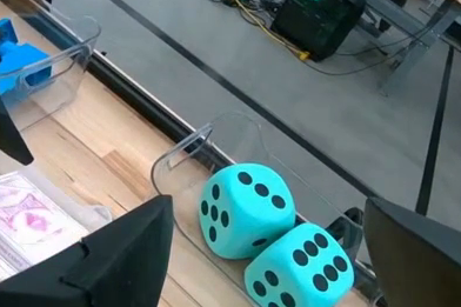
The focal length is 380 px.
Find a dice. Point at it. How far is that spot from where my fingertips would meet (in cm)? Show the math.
Where the fingertips would meet: pixel (270, 211), depth: about 10.9 cm
Dice: pixel (246, 211), depth: about 38.2 cm
Ahead = object depth - fingertip depth = 38.2 - 10.9 = 27.3 cm
Right of the fingertips: about 0.2 cm
Down from the fingertips: about 4.6 cm
Straight-line distance = sqrt(ahead^2 + right^2 + down^2) = sqrt(27.3^2 + 0.2^2 + 4.6^2) = 27.7 cm
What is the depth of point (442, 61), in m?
4.246
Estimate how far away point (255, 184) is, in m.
0.412
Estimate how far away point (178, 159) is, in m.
0.503
